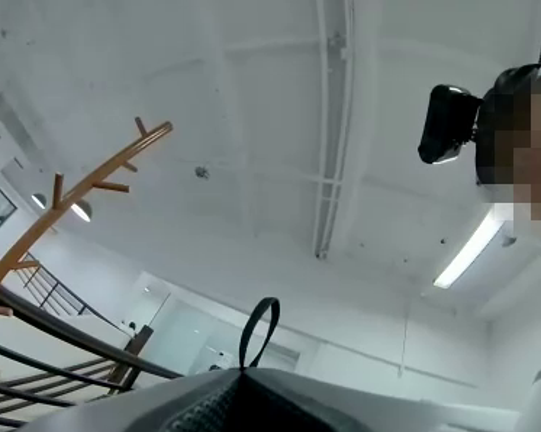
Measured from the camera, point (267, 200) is 130 inches away.
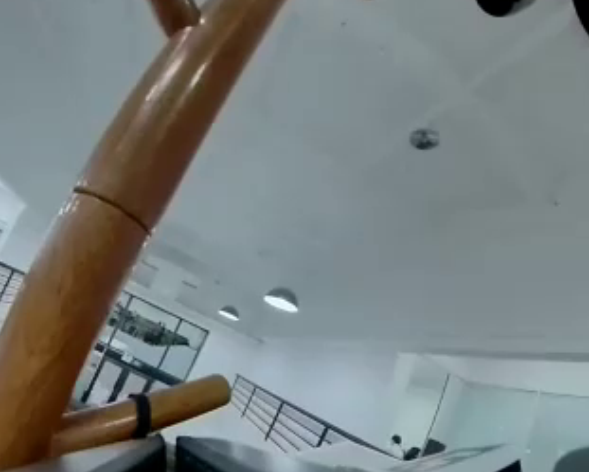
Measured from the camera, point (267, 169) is 139 inches away.
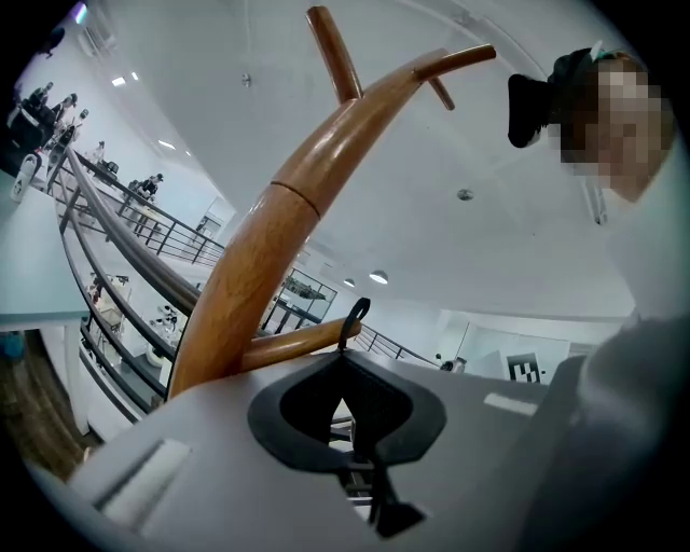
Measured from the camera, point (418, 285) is 157 inches away.
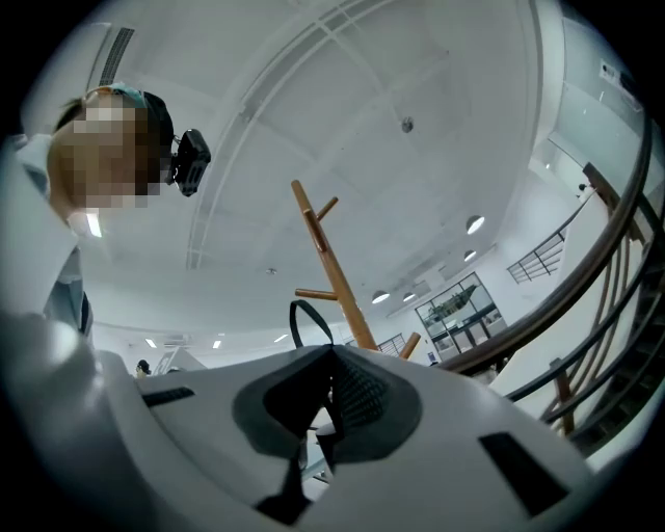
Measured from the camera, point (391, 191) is 113 inches away.
